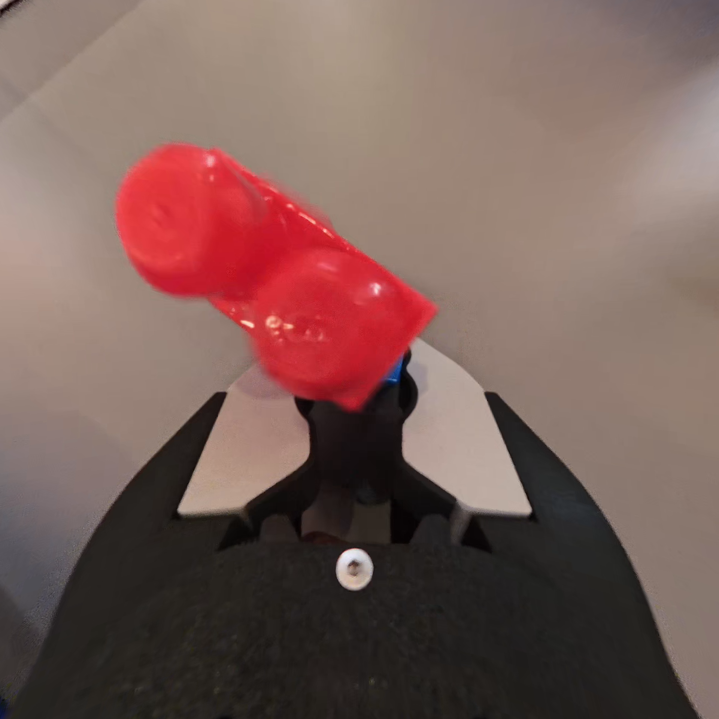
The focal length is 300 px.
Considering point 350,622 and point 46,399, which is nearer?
point 350,622

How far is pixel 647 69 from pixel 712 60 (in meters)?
0.040

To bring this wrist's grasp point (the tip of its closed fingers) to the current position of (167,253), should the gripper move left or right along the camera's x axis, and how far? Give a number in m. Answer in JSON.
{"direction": "left", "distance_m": 0.030}

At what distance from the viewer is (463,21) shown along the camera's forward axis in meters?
0.189

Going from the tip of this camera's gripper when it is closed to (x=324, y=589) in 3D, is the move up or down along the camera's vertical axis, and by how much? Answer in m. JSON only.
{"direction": "down", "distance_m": 0.045}

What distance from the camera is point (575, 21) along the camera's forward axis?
0.618 ft

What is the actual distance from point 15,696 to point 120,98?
0.296 m

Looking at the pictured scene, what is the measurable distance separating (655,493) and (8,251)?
0.340 meters

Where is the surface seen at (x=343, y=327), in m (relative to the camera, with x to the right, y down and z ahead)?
(-0.003, -0.006, 0.055)

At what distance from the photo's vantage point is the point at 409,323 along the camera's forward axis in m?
0.060

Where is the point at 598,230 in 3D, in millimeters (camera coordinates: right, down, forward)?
(127, -68, 160)

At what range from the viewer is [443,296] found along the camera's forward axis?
0.154m

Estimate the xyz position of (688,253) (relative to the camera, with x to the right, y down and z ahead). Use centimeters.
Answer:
(17.1, -5.5, 15.6)

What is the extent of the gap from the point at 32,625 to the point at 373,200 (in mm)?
248

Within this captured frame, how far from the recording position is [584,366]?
14.5 cm

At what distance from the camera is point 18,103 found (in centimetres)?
17.9

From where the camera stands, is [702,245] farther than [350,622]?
Yes

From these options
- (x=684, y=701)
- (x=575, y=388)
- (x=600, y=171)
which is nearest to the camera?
(x=684, y=701)

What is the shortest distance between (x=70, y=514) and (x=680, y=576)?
26.5cm

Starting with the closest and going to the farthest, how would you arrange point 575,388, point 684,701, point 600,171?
point 684,701 → point 575,388 → point 600,171

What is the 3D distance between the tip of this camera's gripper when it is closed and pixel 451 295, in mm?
54

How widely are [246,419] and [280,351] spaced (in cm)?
3.4

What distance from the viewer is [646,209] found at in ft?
0.531

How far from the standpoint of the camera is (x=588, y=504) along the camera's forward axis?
0.204ft

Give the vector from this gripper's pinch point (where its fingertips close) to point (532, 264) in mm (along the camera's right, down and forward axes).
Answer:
(91, -40, 13)

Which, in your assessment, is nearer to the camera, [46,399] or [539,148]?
[46,399]

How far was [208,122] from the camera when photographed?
0.176 meters
